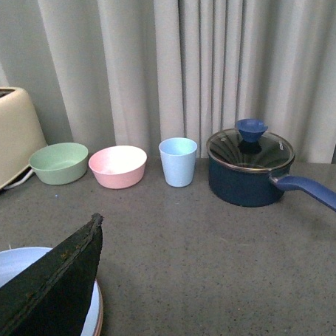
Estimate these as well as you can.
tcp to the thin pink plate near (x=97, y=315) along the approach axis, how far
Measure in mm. ~119 mm
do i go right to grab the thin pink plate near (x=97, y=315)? no
